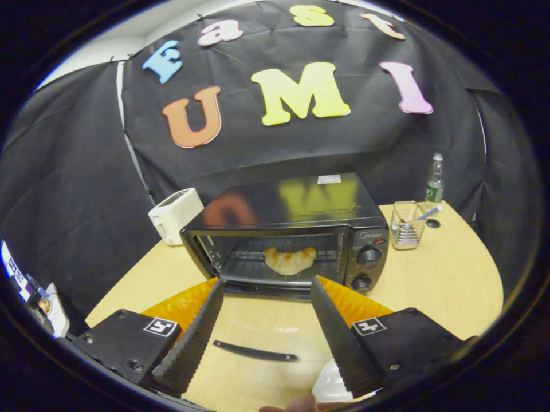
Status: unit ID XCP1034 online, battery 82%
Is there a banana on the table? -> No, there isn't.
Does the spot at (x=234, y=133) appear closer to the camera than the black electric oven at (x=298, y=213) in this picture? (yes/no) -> no
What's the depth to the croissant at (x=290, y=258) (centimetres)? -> 33.4cm
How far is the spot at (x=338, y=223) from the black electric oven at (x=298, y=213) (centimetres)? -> 6.5cm
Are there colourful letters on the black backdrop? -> Yes, there are.
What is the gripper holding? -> The gripper's jaws are open and holding nothing.
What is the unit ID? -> The unit ID is XCP1034.
